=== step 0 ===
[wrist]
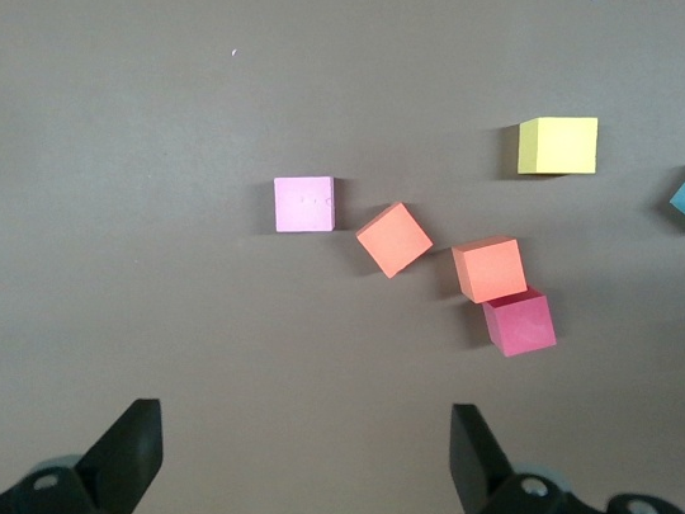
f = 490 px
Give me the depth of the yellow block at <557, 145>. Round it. roughly 0.53 m
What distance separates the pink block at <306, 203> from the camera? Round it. roughly 0.54 m
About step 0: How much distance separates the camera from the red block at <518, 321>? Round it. roughly 0.56 m
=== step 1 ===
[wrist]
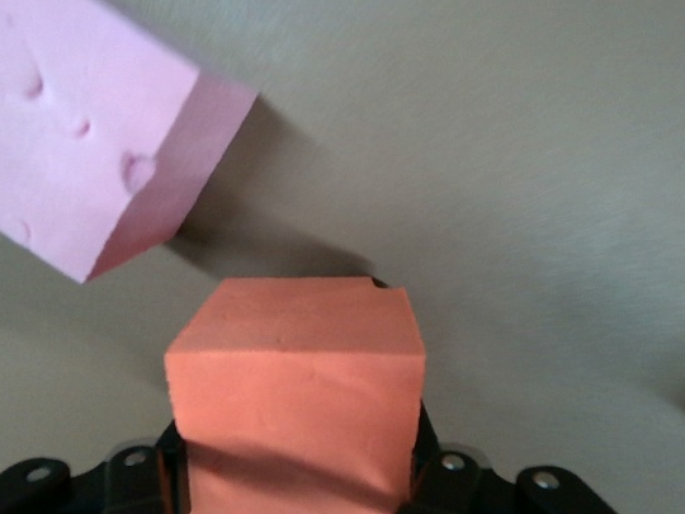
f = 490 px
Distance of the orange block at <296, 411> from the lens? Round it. roughly 0.12 m
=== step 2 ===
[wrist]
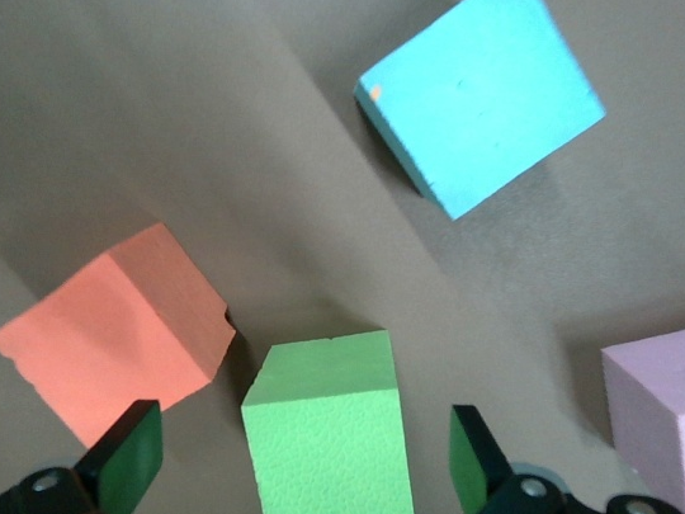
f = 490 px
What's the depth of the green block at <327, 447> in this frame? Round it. roughly 0.18 m
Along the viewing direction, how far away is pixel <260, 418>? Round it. roughly 0.18 m
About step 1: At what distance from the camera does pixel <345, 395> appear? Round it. roughly 0.12 m
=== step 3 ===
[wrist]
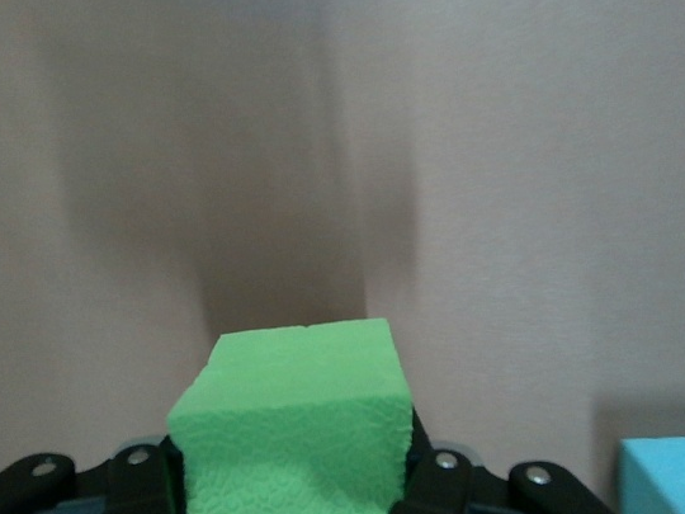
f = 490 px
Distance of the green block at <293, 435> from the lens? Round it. roughly 0.11 m
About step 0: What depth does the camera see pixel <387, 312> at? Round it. roughly 0.62 m
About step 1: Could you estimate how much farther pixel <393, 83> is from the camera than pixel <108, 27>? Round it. roughly 0.06 m
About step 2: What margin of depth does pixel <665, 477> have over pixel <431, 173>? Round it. roughly 0.05 m
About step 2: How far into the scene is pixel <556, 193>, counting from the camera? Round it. roughly 0.22 m
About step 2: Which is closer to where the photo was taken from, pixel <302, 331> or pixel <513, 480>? pixel <513, 480>
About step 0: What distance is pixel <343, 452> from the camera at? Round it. roughly 0.64 m
